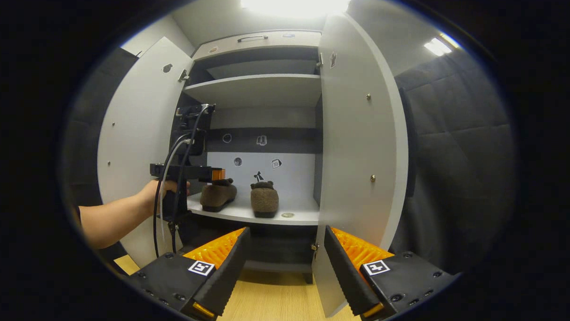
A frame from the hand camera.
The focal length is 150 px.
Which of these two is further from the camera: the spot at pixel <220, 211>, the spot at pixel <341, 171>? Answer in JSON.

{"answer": "spot at pixel <220, 211>"}

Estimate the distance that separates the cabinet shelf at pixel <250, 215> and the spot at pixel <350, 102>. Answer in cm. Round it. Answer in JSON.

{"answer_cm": 39}

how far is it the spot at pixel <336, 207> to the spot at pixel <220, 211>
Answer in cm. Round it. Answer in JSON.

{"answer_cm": 34}

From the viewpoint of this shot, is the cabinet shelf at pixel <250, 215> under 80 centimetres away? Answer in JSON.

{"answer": true}

